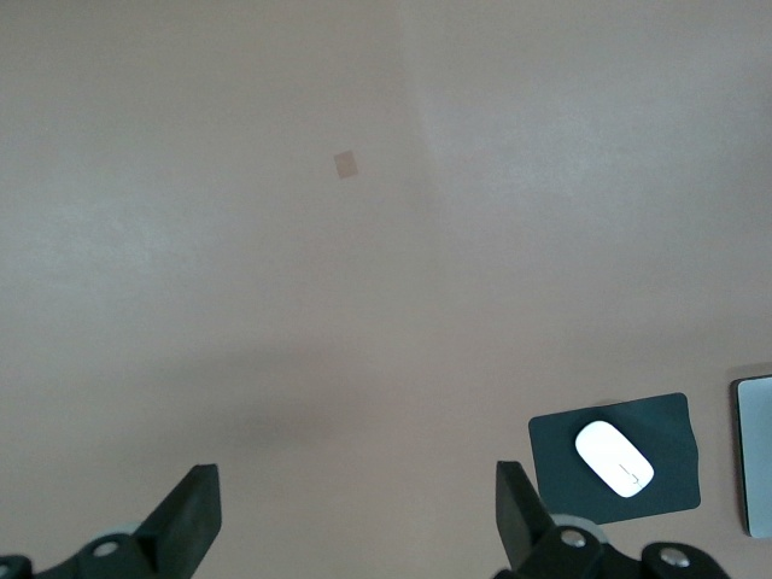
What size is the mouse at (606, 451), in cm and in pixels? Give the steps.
Real span ≈ 10.9 cm
Edge pixels: (583, 428), (643, 487)
Span in pixels = √((643 - 583)² + (487 - 428)²) = 84 px
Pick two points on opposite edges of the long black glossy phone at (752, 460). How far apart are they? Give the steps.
Real span ≈ 21.4 cm
Edge pixels: (752, 378), (752, 536)
Span in pixels = 536 - 378 = 158 px
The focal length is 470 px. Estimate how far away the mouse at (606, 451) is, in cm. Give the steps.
Distance from the camera = focal length · real span / span in pixels = 470 · 10.9 / 84 = 61.0 cm
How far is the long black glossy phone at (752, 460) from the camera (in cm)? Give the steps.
Distance from the camera = focal length · real span / span in pixels = 470 · 21.4 / 158 = 63.7 cm
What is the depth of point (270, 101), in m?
0.566
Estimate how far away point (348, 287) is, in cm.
59.0
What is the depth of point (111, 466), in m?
0.620
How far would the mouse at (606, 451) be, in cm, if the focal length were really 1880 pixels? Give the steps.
Distance from the camera = focal length · real span / span in pixels = 1880 · 10.9 / 84 = 244.0 cm
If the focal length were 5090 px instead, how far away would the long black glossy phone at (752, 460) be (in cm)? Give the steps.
Distance from the camera = focal length · real span / span in pixels = 5090 · 21.4 / 158 = 689.4 cm
